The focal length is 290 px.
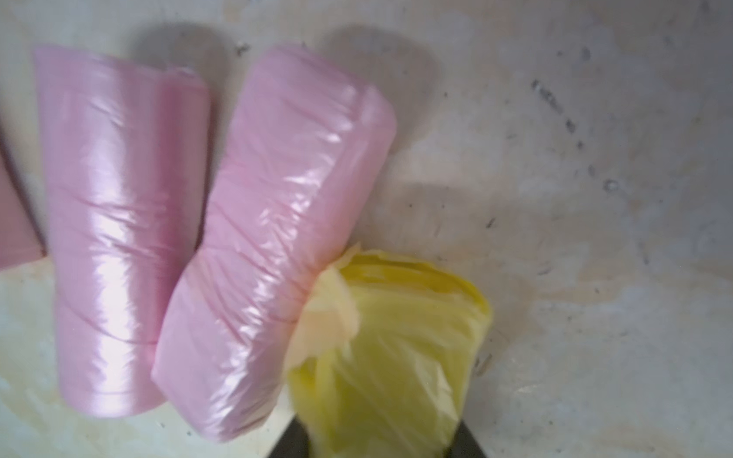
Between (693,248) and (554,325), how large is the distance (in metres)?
0.040

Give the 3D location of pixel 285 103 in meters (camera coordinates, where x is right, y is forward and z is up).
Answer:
(-0.018, 0.068, 0.026)

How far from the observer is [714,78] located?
0.069 meters

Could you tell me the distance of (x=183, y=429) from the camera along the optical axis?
0.122 meters

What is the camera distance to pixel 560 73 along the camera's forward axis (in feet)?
0.250

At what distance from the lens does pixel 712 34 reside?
68 mm

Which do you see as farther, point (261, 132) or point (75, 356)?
point (75, 356)

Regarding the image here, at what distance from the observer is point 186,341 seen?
8.2cm

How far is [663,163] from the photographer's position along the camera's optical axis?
0.242 ft

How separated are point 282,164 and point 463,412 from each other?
0.092 meters

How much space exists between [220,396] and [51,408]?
4.94 inches

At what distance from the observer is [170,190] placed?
82 millimetres

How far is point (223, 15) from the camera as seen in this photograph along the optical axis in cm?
9.3

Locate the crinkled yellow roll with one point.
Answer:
(395, 350)

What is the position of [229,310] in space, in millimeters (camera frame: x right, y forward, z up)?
(-35, 75, -20)

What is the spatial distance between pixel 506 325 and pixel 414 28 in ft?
0.278

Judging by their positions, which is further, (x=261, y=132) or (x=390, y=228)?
(x=390, y=228)
